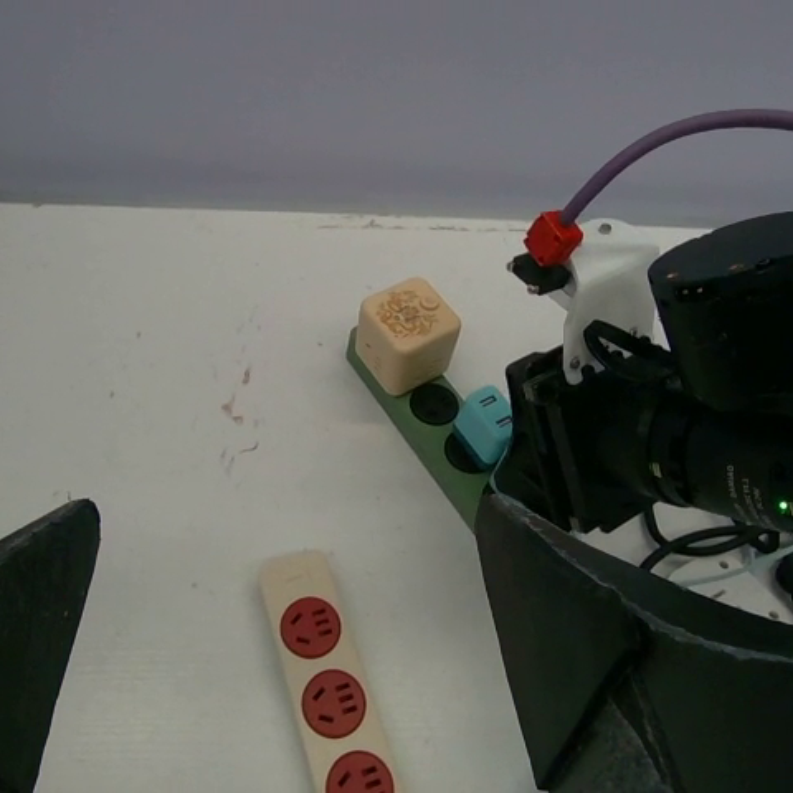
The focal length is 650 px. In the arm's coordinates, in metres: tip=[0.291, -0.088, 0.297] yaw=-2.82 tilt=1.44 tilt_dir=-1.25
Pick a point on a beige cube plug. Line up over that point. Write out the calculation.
Beige cube plug: pixel (408, 332)
Where the gripper would land: (294, 702)
Error right in the image ≈ 0.074 m
Error up in the image ≈ 0.223 m
Image right, in the arm's axes = (cos(yaw), sin(yaw)) = (cos(-2.82), sin(-2.82)) = (-0.949, -0.316)
Image up, in the arm's axes = (-sin(yaw), cos(yaw)) = (0.316, -0.949)
Move = error right * image right + error up * image up = 0.074 * (-0.949, -0.316) + 0.223 * (0.316, -0.949) = (0.000, -0.235) m
Target = tip + move = (0.291, -0.088) + (0.000, -0.235) = (0.291, -0.323) m
Distance to move = sqrt(0.000^2 + (-0.235)^2) = 0.235 m
Lined up to begin with (within 0.02 m)? 0.235 >= 0.02, so no
